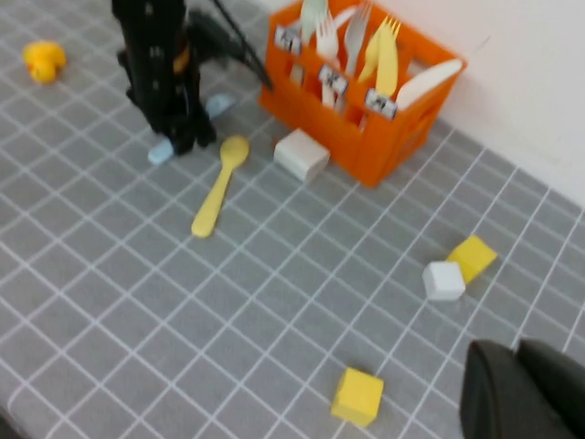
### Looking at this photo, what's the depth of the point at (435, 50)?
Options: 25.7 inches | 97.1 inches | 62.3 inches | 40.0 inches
25.7 inches

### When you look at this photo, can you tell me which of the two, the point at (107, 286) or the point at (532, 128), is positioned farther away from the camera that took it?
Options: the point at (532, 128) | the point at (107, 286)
the point at (532, 128)

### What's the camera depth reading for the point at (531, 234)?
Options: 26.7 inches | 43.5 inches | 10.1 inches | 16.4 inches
26.7 inches

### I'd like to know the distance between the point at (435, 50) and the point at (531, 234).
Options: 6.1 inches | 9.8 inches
9.8 inches

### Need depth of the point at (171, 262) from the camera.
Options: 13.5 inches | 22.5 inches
22.5 inches

